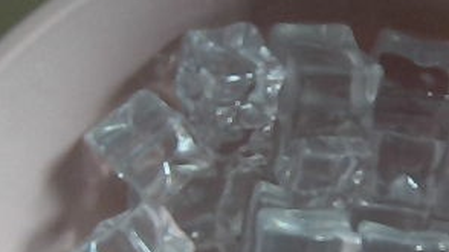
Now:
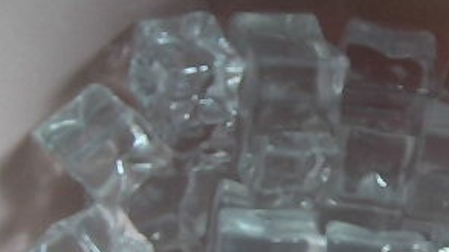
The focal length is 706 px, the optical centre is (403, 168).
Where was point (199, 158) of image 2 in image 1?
[237, 160]
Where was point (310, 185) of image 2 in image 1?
[343, 187]
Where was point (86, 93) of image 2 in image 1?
[135, 99]
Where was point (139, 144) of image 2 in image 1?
[183, 147]
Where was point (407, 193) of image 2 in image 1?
[436, 194]
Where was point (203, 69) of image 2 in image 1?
[249, 76]
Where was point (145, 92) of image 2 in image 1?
[191, 98]
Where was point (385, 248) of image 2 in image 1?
[418, 246]
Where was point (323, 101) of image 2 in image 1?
[356, 107]
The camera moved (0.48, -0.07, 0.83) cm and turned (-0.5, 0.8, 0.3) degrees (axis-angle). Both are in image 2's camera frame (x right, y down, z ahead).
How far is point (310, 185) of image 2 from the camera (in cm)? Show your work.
Same point in image 1: (343, 187)
Lens distortion: small
Corrected for the turn = (343, 187) rotated by (0.5, -0.8, -0.3) degrees = (333, 181)
Parallax in x = 333 - 310 = 23 px
Pixels from centre = 333 - 403 = -70 px
Depth = (focal length * move right - pixels from centre * move ahead) / parallax = (706 * 0.48 - (-70) * 0.83) / 23 = (338.88 - (-58.1)) / 23 = 396.98 / 23 = 17.3 cm
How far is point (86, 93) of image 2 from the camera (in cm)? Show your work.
Same point in image 1: (135, 99)
Lens distortion: small
Corrected for the turn = (135, 99) rotated by (0.5, -0.8, -0.3) degrees = (123, 94)
Parallax in x = 123 - 86 = 37 px
Pixels from centre = 123 - 403 = -280 px
Depth = (focal length * move right - pixels from centre * move ahead) / parallax = (706 * 0.48 - (-280) * 0.83) / 37 = (338.88 - (-232.4)) / 37 = 571.28 / 37 = 15.4 cm
